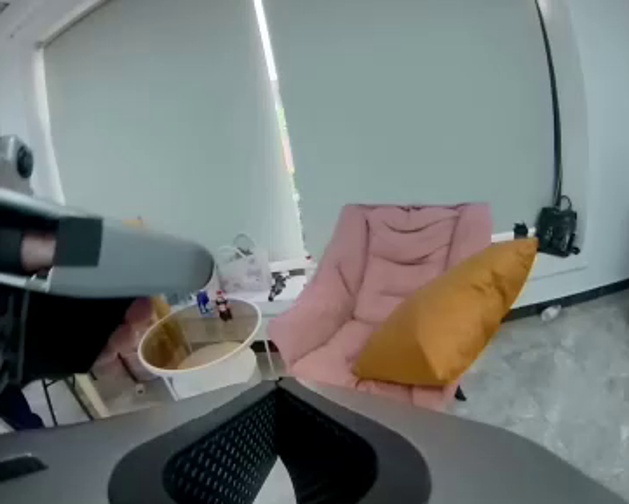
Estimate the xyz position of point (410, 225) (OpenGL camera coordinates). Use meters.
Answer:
(0.394, 0.106, -1.056)

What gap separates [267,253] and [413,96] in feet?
4.077

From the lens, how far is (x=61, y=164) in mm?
1444

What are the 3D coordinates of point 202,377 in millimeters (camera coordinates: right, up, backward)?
(-434, -503, -930)

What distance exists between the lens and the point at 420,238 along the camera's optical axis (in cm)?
102.5

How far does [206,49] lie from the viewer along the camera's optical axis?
4.028ft

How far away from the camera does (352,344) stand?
94.1cm

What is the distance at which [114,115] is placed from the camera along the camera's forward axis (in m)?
1.343

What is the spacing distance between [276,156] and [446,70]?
109.9cm

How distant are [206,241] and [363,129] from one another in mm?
1188

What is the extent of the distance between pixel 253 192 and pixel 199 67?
834mm

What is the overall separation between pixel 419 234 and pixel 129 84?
190.1cm

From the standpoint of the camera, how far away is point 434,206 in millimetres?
1032

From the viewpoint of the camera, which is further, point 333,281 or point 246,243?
point 246,243

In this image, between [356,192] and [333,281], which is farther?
[356,192]

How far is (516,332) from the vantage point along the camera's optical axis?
53.65 inches

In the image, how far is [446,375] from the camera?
365 millimetres

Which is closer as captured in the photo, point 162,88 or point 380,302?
point 380,302

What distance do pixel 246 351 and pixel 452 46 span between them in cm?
193.1

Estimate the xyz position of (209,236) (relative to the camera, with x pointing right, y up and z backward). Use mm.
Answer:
(-682, 102, -1630)

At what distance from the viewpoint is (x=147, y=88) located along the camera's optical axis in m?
1.291
